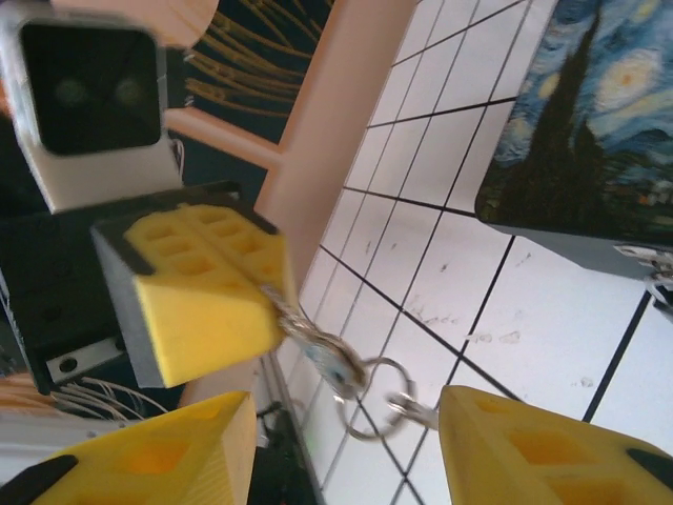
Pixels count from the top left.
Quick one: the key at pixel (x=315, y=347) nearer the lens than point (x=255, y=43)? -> Yes.
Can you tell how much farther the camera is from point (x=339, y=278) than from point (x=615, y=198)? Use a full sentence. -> Along the optical axis, point (x=339, y=278) is offset behind point (x=615, y=198) by 16.3 inches.
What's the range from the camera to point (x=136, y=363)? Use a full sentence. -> In this image, the depth of point (x=136, y=363) is roughly 5.4 inches.
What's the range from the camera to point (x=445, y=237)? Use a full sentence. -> Relative to the camera, point (x=445, y=237) sits at a depth of 14.2 inches.
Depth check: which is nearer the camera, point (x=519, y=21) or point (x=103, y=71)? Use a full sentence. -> Checking point (x=519, y=21) against point (x=103, y=71), the one with less depth is point (x=103, y=71).
